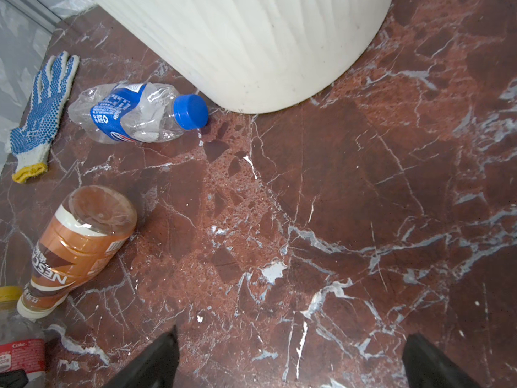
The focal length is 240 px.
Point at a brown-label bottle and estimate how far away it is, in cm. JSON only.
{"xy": [77, 251], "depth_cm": 21.0}
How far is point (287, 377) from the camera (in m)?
0.169
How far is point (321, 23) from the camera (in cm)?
15.4
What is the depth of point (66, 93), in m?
0.383
